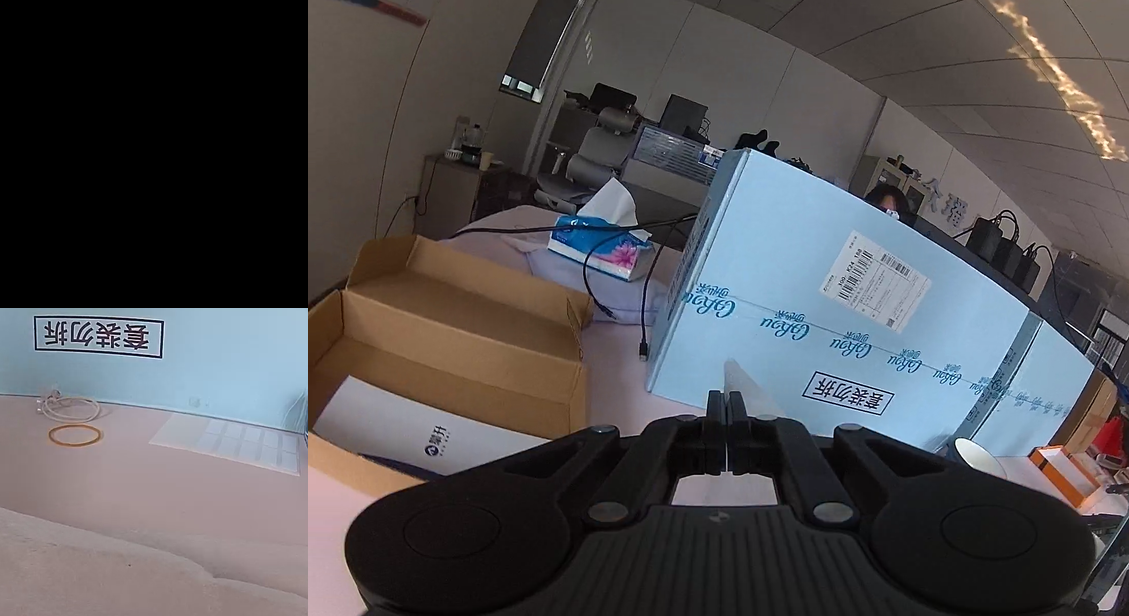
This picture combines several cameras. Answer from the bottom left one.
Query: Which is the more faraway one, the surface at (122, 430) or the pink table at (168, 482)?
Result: The surface at (122, 430), I'd say.
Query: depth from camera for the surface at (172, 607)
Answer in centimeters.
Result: It's roughly 15.8 cm from the lens.
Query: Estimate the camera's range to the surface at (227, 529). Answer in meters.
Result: Estimated at 0.240 m.
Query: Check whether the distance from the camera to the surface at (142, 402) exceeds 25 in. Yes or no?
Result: no
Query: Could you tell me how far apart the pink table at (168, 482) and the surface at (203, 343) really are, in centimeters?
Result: About 16.6 cm, straight-line.
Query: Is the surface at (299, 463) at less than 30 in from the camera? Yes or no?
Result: yes
